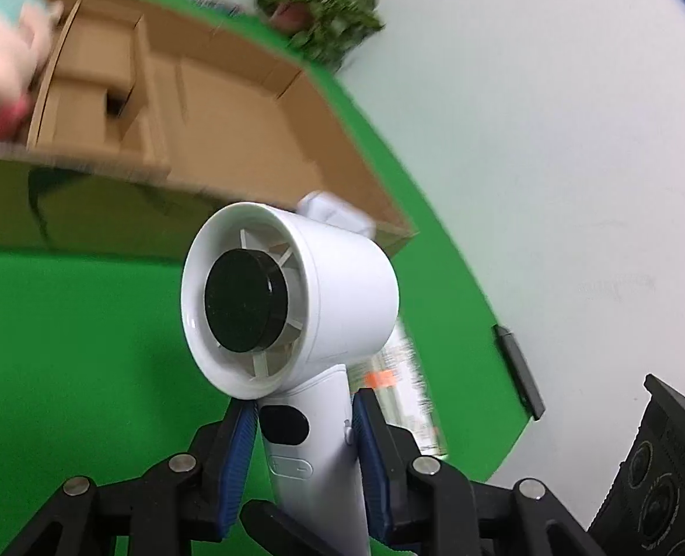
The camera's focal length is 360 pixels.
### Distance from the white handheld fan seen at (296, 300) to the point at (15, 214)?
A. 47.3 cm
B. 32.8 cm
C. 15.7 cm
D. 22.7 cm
C

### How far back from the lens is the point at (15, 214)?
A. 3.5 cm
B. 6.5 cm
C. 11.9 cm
C

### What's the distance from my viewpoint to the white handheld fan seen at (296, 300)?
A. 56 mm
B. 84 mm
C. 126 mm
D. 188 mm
B

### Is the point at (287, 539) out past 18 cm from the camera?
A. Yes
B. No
B

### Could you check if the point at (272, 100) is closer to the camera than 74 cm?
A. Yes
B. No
A

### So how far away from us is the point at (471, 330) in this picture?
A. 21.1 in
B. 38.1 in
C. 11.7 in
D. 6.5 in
A

